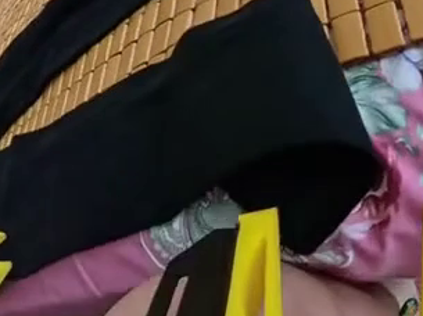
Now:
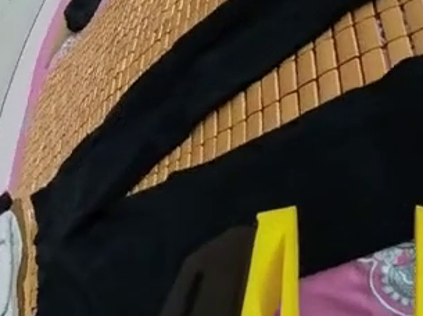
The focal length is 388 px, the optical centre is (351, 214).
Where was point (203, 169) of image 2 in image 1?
[43, 131]
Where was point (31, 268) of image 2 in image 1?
out of view
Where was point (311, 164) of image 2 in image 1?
[109, 121]
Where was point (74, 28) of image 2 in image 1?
out of view
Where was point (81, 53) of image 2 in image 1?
out of view
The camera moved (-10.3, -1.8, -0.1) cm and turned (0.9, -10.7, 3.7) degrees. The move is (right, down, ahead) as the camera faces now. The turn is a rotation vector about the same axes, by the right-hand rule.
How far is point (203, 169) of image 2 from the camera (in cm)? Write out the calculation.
Same point in image 1: (43, 131)
Lens distortion: too large to triangulate
Estimated depth ≈ 34.6 cm
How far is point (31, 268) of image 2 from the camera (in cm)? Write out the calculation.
Same point in image 1: out of view, so can't triangulate
Estimated depth ≈ 62.1 cm
